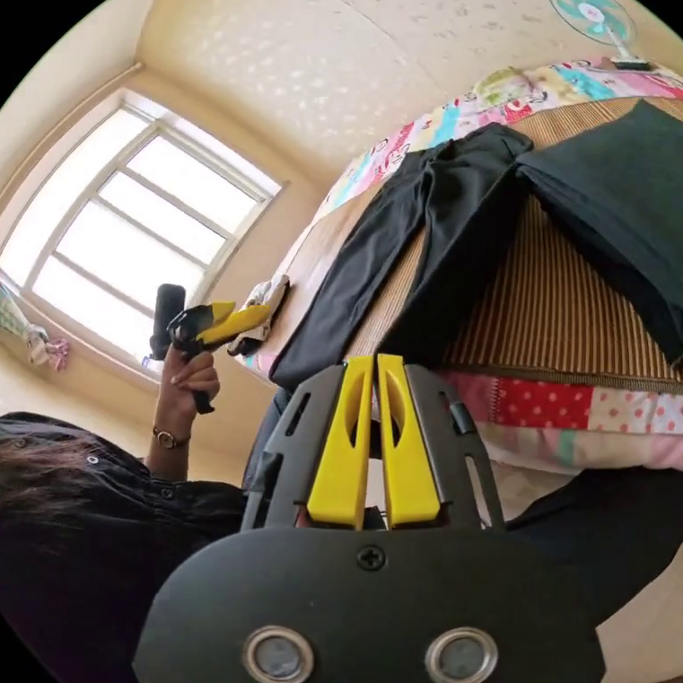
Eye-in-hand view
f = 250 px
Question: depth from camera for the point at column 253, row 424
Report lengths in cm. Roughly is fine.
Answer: 185 cm

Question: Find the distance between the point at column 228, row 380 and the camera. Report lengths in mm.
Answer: 1699 mm

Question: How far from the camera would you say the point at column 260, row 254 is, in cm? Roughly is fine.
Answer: 178 cm

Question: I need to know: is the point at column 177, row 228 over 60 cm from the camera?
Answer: yes

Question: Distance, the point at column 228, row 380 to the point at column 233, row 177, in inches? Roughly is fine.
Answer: 65 in

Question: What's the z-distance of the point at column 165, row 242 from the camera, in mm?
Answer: 1554 mm

